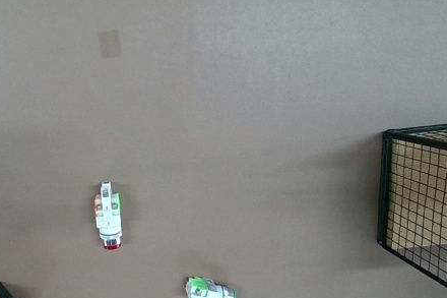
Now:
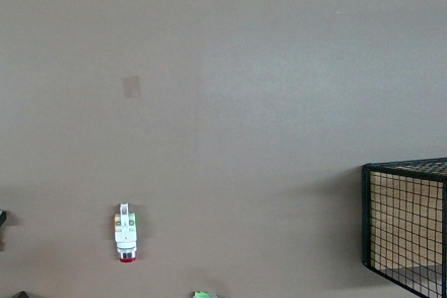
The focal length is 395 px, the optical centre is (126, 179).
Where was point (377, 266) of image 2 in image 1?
[393, 246]
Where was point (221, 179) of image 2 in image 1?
[219, 151]
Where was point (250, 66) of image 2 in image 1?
[254, 14]
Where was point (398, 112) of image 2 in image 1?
[431, 66]
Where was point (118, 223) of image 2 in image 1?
[99, 206]
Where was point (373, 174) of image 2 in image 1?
[395, 142]
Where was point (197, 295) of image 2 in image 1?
[191, 281]
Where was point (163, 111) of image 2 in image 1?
[148, 72]
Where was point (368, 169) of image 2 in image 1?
[390, 136]
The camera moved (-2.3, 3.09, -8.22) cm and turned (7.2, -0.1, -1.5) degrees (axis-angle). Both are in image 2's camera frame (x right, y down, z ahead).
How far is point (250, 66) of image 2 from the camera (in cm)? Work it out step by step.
Match in image 1: (254, 14)
Lens distortion: small
Corrected for the turn = (254, 14) rotated by (-7.2, 0.1, 1.5) degrees = (253, 73)
Parallax in y = 73 - 66 = 7 px, too small to triangulate
Depth by eye ≈ 56.1 cm
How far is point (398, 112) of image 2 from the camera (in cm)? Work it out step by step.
Match in image 1: (431, 66)
Lens distortion: too large to triangulate
Depth by eye ≈ 57.1 cm
